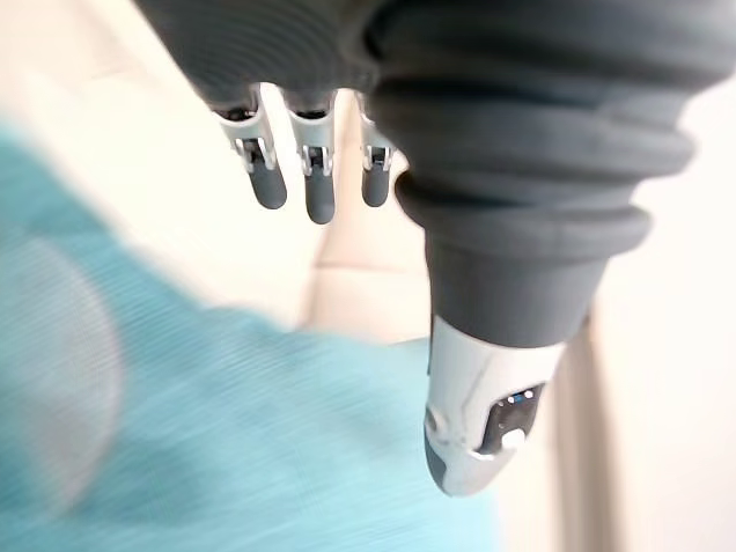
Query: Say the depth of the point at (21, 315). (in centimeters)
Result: 13.5cm
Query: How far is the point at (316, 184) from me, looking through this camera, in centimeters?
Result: 16.5cm
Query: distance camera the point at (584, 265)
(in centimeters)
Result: 6.0cm
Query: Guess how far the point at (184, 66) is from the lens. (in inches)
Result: 3.1in
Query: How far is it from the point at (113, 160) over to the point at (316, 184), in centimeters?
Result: 9.4cm
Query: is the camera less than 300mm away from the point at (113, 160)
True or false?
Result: true
